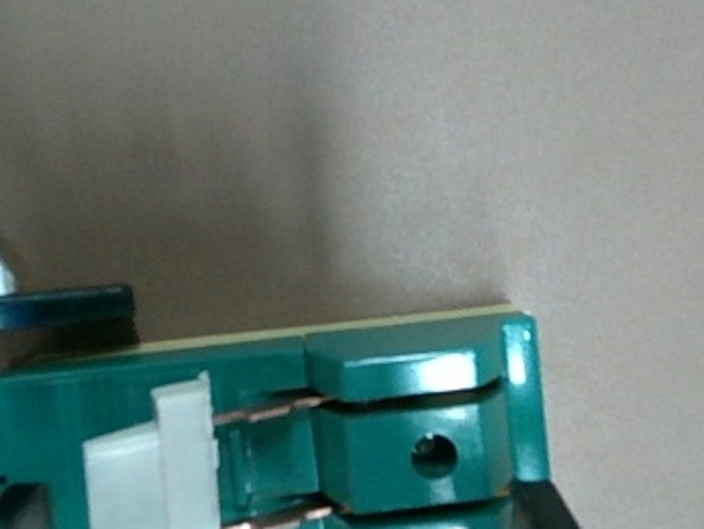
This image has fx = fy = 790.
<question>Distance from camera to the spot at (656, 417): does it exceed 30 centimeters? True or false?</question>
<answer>false</answer>
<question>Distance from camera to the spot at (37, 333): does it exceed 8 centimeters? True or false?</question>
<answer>true</answer>
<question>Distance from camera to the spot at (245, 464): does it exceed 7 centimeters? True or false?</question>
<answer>true</answer>
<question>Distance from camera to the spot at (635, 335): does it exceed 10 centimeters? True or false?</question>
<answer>true</answer>
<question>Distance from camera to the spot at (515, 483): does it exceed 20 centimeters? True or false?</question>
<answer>false</answer>
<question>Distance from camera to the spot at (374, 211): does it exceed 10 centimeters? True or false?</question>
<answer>true</answer>
